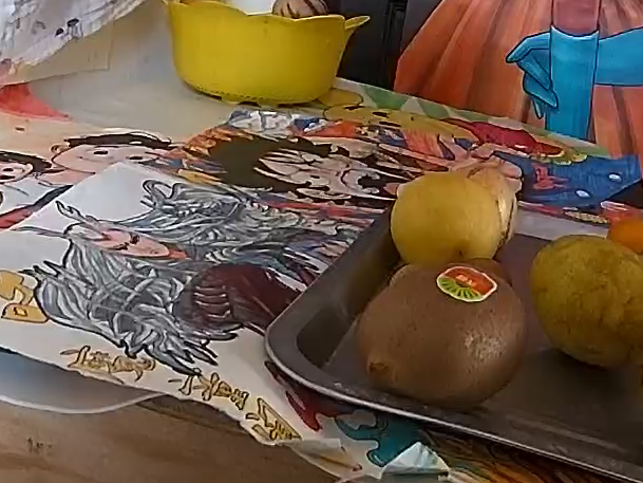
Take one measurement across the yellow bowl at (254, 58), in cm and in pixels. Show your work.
Real span ≈ 17.0 cm
Edge pixels: (172, 43), (339, 63)
Apparent span = √((339 - 172)² + (63 - 43)²) = 168 px
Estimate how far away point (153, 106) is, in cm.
70.3
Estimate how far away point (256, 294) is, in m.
0.321
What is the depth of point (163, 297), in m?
0.310
